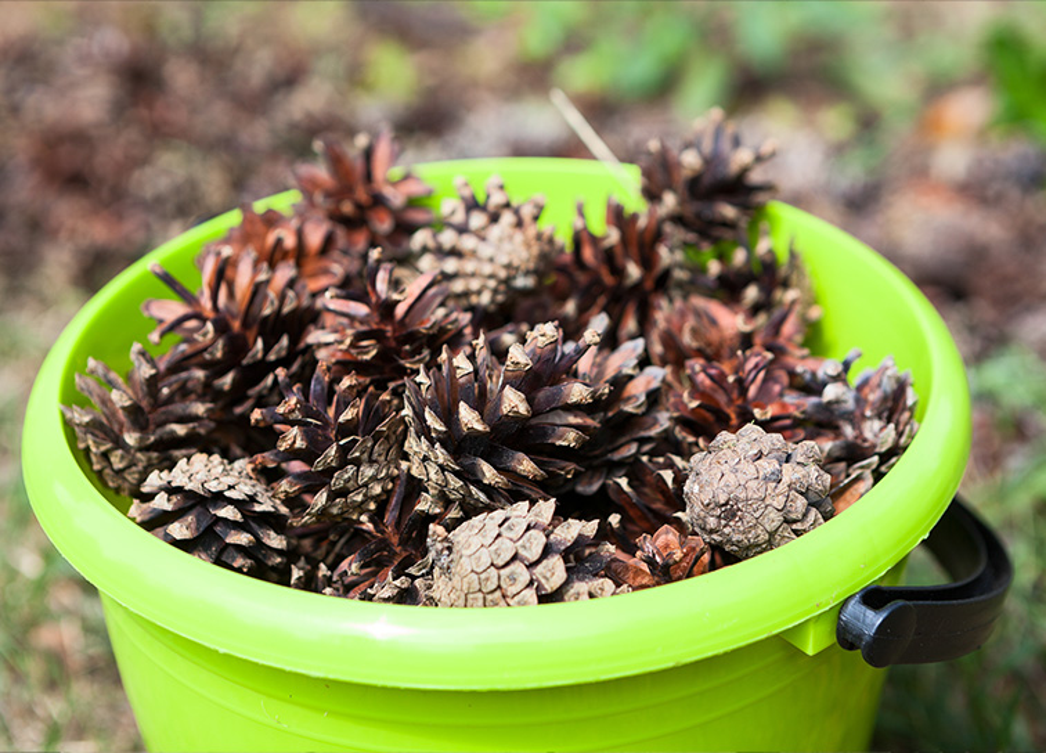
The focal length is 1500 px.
The depth of the point at (877,438) is 40 cm.
The green plastic bucket lies at roughly 32 cm from the camera.
The distance from the camera to the closed pine cone at (514,559) comes out to 34 cm.
The camera is separated from the pile of pine cones by 37 cm.
